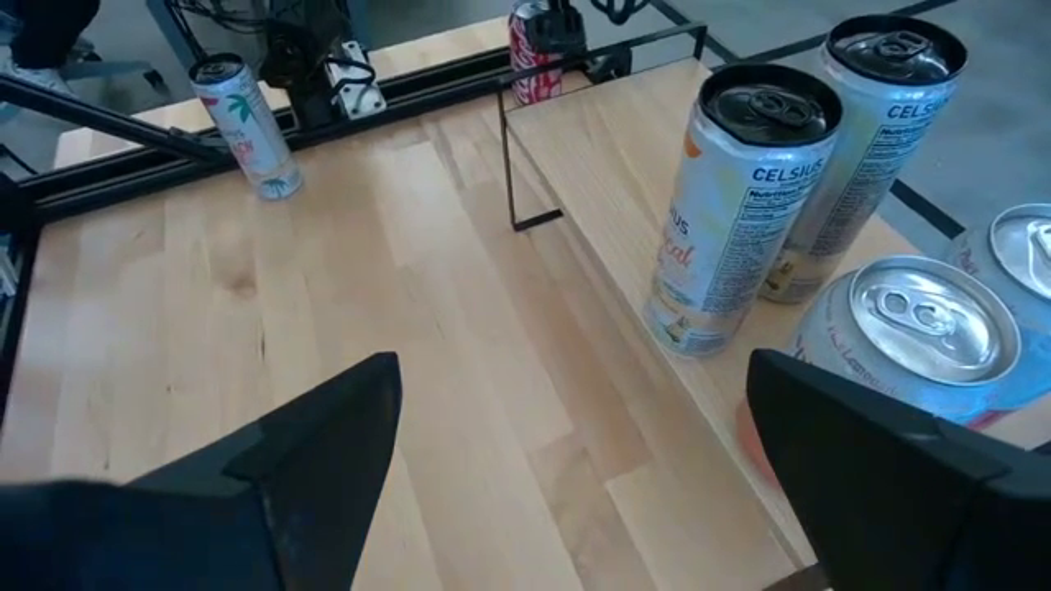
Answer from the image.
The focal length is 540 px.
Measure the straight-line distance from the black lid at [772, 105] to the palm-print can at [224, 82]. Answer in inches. It comes to 19.9 in.
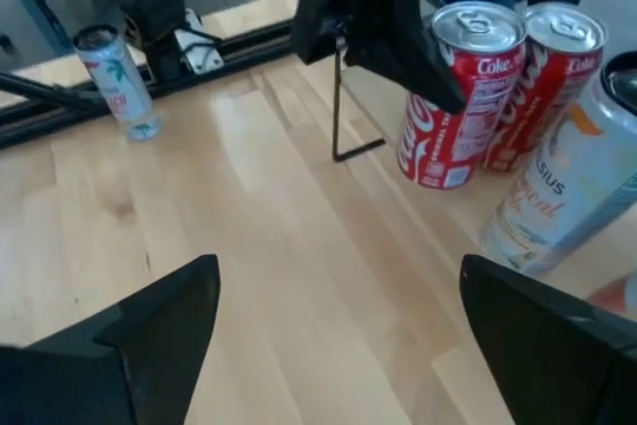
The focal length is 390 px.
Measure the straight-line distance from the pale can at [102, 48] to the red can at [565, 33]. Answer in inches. It comes to 18.2 in.
